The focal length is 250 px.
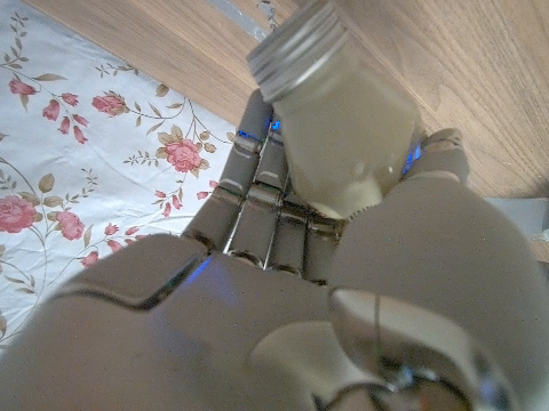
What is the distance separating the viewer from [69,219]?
389 millimetres

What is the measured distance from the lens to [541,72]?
0.546 ft

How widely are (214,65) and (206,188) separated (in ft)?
0.714

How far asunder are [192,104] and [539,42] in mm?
437

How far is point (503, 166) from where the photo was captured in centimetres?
27.7

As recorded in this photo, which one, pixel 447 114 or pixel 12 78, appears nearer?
pixel 447 114

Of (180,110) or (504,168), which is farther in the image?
(180,110)

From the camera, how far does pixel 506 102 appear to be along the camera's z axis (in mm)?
199

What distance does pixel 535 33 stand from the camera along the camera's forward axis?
147 mm

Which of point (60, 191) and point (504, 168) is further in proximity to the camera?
point (60, 191)

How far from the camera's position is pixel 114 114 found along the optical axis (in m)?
0.406

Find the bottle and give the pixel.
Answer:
(335, 114)

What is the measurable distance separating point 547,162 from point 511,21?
0.180 m

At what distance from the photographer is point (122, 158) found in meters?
0.415

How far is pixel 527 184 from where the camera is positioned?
29.4cm

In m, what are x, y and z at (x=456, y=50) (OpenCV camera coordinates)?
(0.131, -0.102, 0.176)

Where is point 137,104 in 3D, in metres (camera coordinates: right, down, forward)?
(-0.215, -0.148, 0.419)

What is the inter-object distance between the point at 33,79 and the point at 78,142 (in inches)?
3.31
